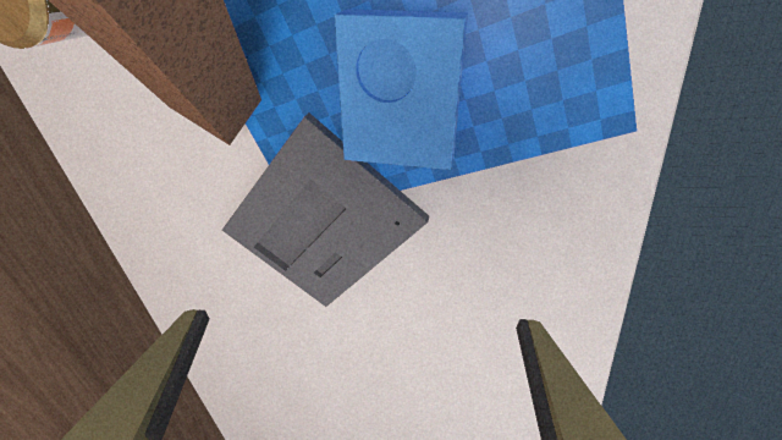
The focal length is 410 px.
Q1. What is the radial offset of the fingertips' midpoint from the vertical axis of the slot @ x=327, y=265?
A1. About 19 centimeters.

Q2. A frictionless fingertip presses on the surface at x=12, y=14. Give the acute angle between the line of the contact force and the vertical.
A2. About 0 degrees.

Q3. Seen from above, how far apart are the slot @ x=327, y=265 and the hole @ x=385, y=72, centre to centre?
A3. About 20 centimeters.

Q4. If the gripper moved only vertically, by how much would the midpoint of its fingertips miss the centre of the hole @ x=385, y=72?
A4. About 4 centimeters.

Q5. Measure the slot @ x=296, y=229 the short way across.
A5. About 4 centimeters.

